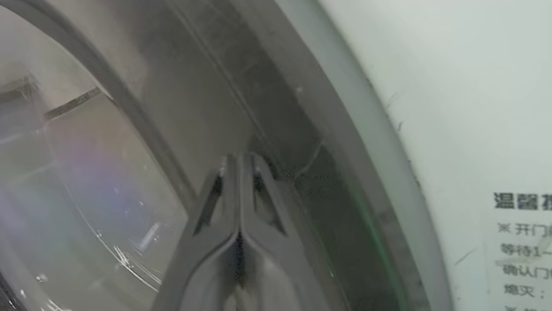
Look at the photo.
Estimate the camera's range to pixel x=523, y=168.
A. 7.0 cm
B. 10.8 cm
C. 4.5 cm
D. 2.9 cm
B.
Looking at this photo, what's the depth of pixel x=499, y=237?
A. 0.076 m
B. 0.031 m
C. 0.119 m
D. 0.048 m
C.
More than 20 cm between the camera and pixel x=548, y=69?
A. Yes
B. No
B.
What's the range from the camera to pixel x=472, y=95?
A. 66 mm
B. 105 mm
B.
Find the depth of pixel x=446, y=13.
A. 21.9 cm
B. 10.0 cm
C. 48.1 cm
B.
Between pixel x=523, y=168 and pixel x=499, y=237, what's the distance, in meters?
0.021 m
